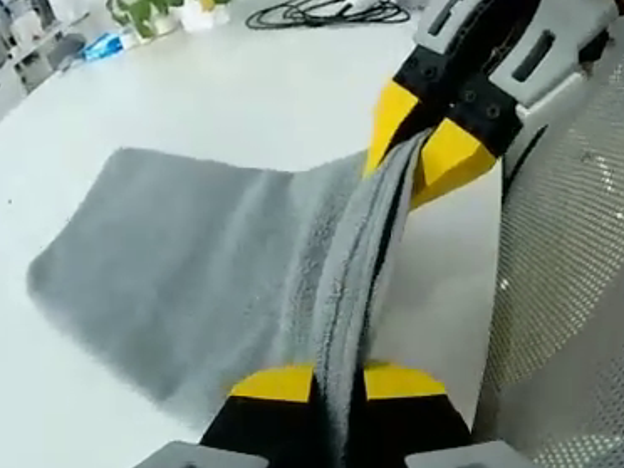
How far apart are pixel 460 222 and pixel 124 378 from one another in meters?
0.26

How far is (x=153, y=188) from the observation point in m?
0.30

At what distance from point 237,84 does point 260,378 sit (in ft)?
1.38

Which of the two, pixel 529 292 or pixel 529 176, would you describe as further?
pixel 529 176

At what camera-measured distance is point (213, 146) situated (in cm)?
34.9

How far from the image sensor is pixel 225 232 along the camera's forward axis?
258 mm

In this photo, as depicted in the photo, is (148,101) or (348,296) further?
(148,101)

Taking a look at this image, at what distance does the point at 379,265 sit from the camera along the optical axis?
0.391 feet

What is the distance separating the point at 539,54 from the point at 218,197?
0.801ft

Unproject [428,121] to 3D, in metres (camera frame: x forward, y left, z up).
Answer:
(0.150, -0.053, 0.051)

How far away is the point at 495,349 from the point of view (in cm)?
18.8

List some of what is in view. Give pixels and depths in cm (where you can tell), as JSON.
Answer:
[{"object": "white worktop", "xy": [29, 430]}, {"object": "grey towel", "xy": [203, 270], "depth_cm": 24.2}]

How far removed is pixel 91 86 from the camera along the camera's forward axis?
23.72 inches

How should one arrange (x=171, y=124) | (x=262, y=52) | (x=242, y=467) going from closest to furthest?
(x=242, y=467) < (x=171, y=124) < (x=262, y=52)

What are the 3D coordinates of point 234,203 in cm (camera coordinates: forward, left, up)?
(27.4, 6.1, 2.3)

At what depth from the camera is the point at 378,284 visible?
0.376 feet

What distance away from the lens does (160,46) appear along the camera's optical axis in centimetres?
65.3

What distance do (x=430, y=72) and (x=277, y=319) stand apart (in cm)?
15.8
